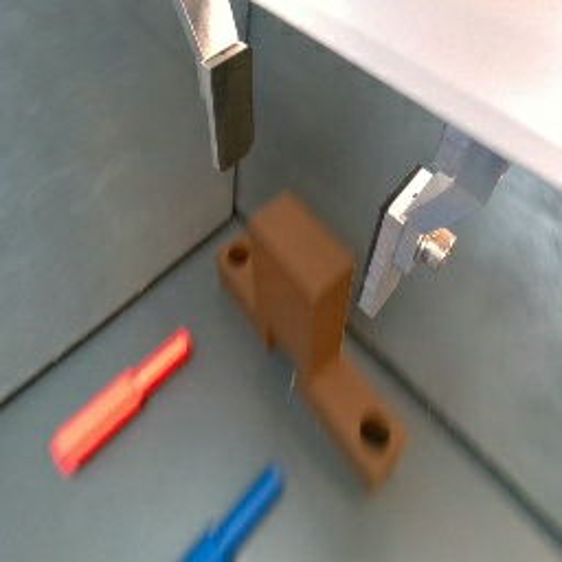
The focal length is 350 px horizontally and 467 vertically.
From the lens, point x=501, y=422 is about 0.221 metres away.
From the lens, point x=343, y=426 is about 0.215 metres away.
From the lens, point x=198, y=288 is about 0.314 metres away.
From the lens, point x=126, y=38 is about 0.297 metres away.
